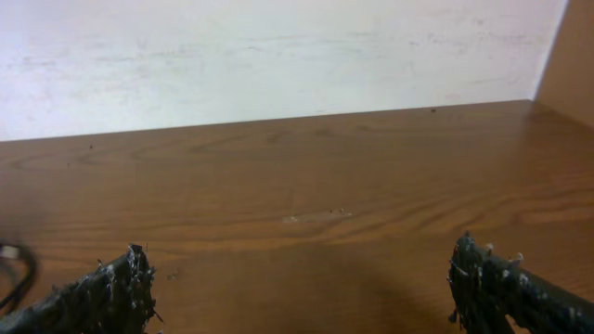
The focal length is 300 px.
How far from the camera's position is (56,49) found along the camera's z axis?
20.59 inches

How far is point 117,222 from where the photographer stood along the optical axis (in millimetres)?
373

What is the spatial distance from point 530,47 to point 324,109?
1.372 feet

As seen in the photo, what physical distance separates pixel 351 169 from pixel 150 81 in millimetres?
407

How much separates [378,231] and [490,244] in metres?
0.112

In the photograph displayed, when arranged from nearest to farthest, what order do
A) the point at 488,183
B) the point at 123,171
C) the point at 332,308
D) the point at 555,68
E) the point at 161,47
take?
the point at 332,308, the point at 488,183, the point at 123,171, the point at 161,47, the point at 555,68

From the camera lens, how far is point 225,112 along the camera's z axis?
0.604 metres

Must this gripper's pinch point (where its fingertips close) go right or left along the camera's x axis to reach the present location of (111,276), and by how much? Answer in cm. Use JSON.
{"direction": "left", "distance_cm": 4.8}

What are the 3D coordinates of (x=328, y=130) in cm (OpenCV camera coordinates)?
(6.2, -6.5, 55.9)

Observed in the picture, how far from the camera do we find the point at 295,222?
354 millimetres

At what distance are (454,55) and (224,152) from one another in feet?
1.559

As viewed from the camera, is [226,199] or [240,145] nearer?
[226,199]

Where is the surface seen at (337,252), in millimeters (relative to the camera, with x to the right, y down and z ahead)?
(45, 90, 311)

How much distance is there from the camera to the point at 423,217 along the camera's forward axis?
1.139 ft

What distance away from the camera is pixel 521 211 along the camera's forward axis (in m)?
0.345

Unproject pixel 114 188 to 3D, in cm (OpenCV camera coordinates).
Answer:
(-26.2, 3.4, 43.6)

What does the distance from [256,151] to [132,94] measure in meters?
0.279

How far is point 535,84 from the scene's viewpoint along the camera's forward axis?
62.3 centimetres

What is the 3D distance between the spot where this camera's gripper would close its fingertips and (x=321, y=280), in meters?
0.203

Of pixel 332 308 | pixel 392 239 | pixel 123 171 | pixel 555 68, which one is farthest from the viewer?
pixel 555 68

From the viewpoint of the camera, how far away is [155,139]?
0.570m

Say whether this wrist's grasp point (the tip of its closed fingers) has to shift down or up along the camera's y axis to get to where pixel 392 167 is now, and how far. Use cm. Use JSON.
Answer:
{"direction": "up", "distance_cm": 3.2}

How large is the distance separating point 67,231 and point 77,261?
0.210 feet

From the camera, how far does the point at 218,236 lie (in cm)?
34.1

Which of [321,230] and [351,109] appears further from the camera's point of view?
[351,109]

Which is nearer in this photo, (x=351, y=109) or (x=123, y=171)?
(x=123, y=171)

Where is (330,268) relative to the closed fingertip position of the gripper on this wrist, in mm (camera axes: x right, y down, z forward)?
(36, 66, 200)
